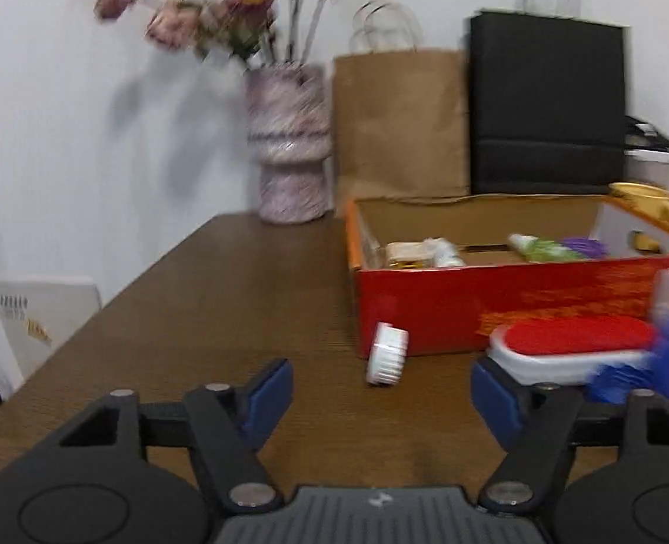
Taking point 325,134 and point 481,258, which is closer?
point 481,258

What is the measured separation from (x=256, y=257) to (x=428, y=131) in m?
0.318

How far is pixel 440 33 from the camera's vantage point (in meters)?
0.630

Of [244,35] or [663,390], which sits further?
[244,35]

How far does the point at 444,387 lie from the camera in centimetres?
27.5

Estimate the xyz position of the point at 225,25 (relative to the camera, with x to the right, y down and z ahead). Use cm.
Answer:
(-16.8, -35.6, 55.6)

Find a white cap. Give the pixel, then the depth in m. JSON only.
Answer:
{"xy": [387, 353], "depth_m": 0.262}

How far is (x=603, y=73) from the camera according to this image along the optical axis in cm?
51.6

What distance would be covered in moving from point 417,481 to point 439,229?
1.149 ft

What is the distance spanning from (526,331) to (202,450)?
0.825ft

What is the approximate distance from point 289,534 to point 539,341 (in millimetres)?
252

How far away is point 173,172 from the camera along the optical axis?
77.8 cm

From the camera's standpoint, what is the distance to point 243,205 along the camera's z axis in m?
0.786

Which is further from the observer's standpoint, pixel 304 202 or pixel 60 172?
pixel 60 172

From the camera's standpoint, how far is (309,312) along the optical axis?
0.390 meters

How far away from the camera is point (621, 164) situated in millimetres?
558

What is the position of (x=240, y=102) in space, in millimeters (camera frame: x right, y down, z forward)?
(-170, -293, 717)

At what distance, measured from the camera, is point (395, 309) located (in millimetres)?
294
